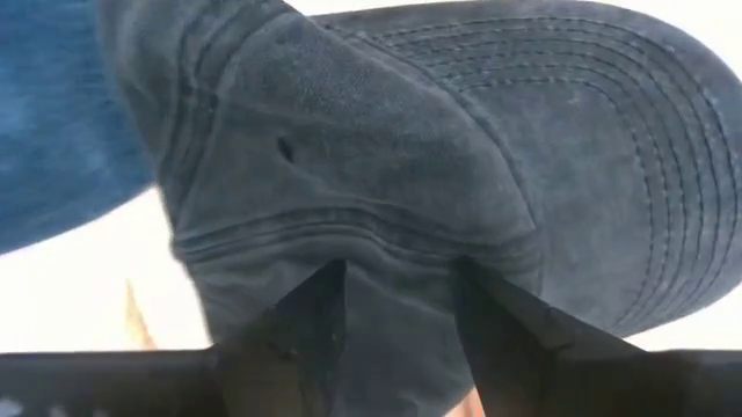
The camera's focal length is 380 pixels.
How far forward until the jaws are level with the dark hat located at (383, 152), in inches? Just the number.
0.4
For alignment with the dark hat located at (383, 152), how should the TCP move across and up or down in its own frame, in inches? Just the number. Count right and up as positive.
(-0.3, 1.3)
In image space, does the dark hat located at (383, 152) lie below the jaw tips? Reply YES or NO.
NO
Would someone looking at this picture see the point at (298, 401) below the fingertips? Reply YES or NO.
YES
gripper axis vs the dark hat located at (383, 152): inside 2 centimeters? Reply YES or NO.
NO
